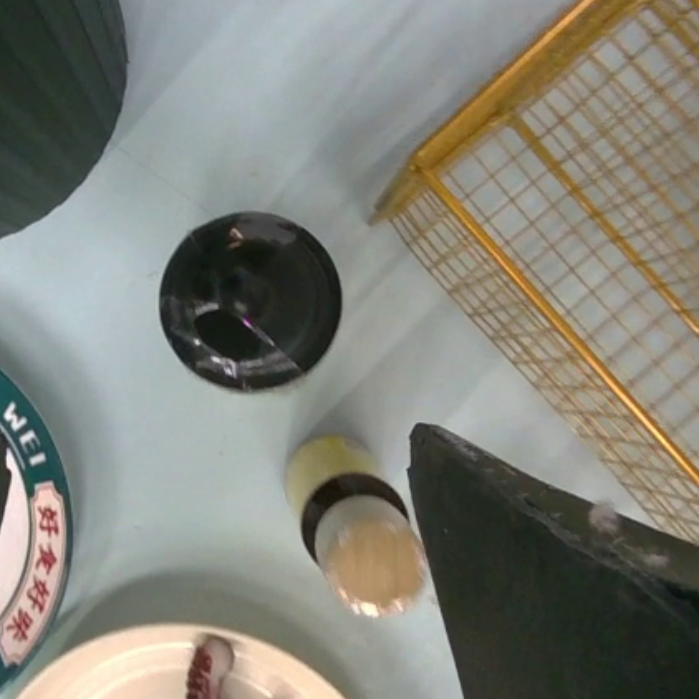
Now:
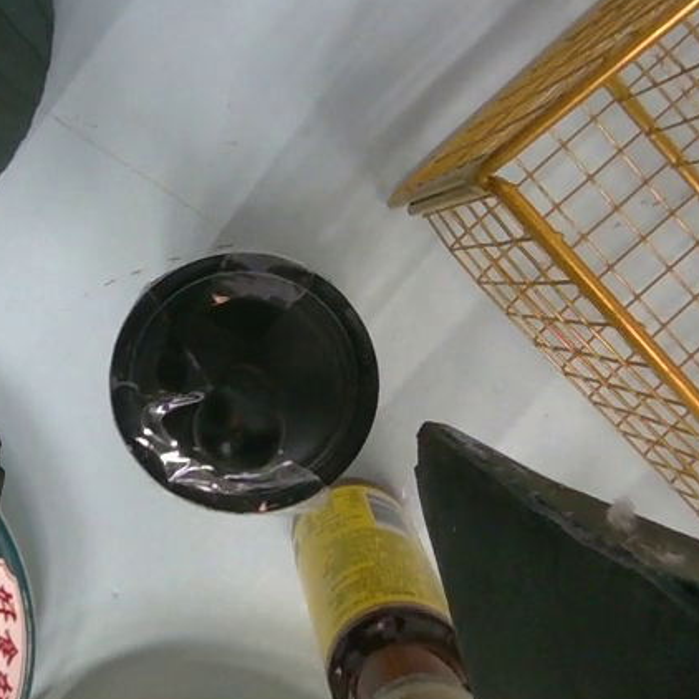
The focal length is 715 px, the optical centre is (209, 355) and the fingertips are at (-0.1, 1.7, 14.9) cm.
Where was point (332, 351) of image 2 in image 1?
[310, 279]
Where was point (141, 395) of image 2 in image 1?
[181, 304]
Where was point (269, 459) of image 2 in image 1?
[265, 349]
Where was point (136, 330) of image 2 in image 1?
[180, 262]
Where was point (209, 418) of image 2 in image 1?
[226, 318]
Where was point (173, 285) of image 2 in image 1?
[206, 232]
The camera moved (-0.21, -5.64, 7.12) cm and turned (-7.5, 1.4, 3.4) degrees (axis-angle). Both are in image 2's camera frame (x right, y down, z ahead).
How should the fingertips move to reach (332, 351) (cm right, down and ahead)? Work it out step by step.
Match in image 1: (310, 279)
Lens distortion: small
Without the rotation = (310, 279) rotated by (7.5, -1.4, -3.4) degrees = (287, 177)
Disparity in y = 177 - 351 = -174 px
Pixels from centre = 177 - 355 = -178 px
Depth = (focal length * move down - pixels from centre * move ahead) / disparity = (715 * (-5.64) - (-178) * 7.12) / (-174) = (-4032.6 - (-1267.36)) / (-174) = -2765.24 / (-174) = 15.9 cm
Right of the camera = (x - centre x) * depth / focal length = (332 - 209) * 15.9 / 715 = 2.7 cm
Down from the camera = (y - centre y) * depth / focal length = (351 - 355) * 15.9 / 715 = -0.1 cm
From the fingertips = (right, down, depth) - fingertips = (2.7, -0.1, 15.9) - (-0.1, 1.7, 14.9) = (2.8, -1.8, 1.0) cm
Between the fingers? no
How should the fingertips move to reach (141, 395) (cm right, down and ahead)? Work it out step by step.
Match in image 1: (181, 304)
Lens distortion: small
Without the rotation = (181, 304) rotated by (7.5, -1.4, -3.4) degrees = (157, 211)
Disparity in y = 211 - 395 = -184 px
Pixels from centre = 211 - 355 = -144 px
Depth = (focal length * move down - pixels from centre * move ahead) / disparity = (715 * (-5.64) - (-144) * 7.12) / (-184) = (-4032.6 - (-1025.28)) / (-184) = -3007.32 / (-184) = 16.3 cm
Right of the camera = (x - centre x) * depth / focal length = (141 - 209) * 16.3 / 715 = -1.6 cm
Down from the camera = (y - centre y) * depth / focal length = (395 - 355) * 16.3 / 715 = 0.9 cm
From the fingertips = (right, down, depth) - fingertips = (-1.6, 0.9, 16.3) - (-0.1, 1.7, 14.9) = (-1.5, -0.8, 1.4) cm
Between the fingers? maybe
